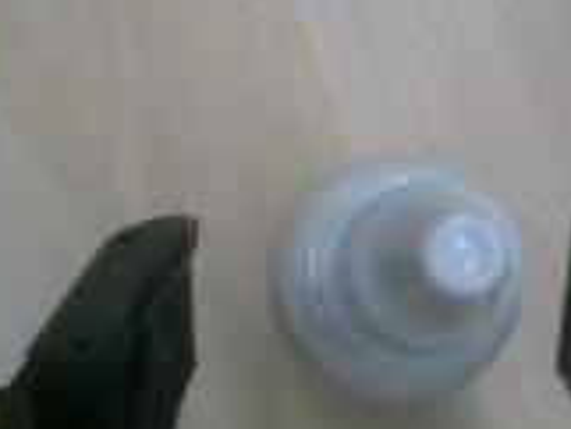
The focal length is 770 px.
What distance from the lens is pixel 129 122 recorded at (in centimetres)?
14.4

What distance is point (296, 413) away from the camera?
0.14 meters

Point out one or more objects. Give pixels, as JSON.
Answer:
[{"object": "small white bottle", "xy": [402, 278]}]

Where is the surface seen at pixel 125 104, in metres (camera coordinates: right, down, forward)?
(-0.030, -0.020, 0.145)

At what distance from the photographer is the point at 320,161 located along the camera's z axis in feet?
0.47

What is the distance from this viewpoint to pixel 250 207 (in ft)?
0.47

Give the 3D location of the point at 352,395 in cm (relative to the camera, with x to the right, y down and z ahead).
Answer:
(1.2, 3.2, 13.7)

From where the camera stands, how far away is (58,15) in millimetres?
147

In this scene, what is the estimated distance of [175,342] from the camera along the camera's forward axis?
0.09 metres

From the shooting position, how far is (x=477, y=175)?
5.65 inches

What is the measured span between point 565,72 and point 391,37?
3.4cm

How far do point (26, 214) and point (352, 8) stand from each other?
7.2cm

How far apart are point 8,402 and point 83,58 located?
0.09 metres

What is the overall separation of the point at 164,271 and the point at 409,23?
0.270 ft

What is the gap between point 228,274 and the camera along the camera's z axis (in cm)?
14.1
